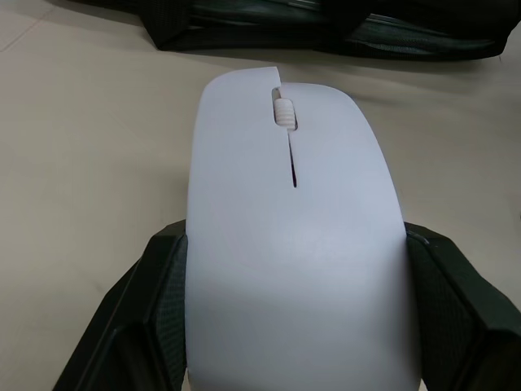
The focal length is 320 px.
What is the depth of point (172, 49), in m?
0.236
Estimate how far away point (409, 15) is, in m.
0.211
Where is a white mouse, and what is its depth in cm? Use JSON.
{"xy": [299, 301], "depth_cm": 7.0}
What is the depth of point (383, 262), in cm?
7.6
